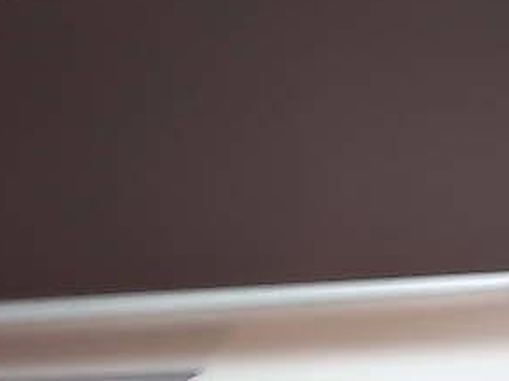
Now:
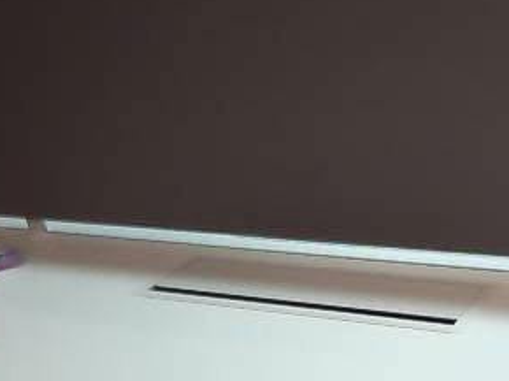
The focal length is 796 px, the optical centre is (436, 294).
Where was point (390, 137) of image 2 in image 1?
[86, 189]
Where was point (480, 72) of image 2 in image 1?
[166, 115]
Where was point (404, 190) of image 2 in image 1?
[115, 240]
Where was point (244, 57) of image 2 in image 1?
out of view
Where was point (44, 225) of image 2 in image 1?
out of view
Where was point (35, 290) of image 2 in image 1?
out of view
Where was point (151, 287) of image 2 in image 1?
out of view
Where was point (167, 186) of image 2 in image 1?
out of view
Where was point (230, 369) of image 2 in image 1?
out of view
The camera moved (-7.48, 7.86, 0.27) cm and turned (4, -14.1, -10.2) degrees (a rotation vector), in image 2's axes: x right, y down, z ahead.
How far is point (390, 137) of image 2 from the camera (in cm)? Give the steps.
In image 1: (86, 189)
Lens distortion: small
Corrected for the turn = (86, 189) rotated by (-4, 14.1, 10.2) degrees = (319, 211)
Parallax in y = 211 - 137 = 74 px
Pixels from centre = 211 - 294 = -83 px
Depth = (focal length * move down - pixels from centre * move ahead) / parallax = (796 * 7.86 - (-83) * 0.27) / 74 = (6256.56 - (-22.41)) / 74 = 6278.97 / 74 = 84.9 cm
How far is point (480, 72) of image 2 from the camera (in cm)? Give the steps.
In image 1: (166, 115)
Lens distortion: small
Corrected for the turn = (166, 115) rotated by (-4, 14.1, 10.2) degrees = (401, 154)
Parallax in y = 154 - 72 = 82 px
Pixels from centre = 154 - 294 = -140 px
Depth = (focal length * move down - pixels from centre * move ahead) / parallax = (796 * 7.86 - (-140) * 0.27) / 82 = (6256.56 - (-37.8)) / 82 = 6294.36 / 82 = 76.8 cm
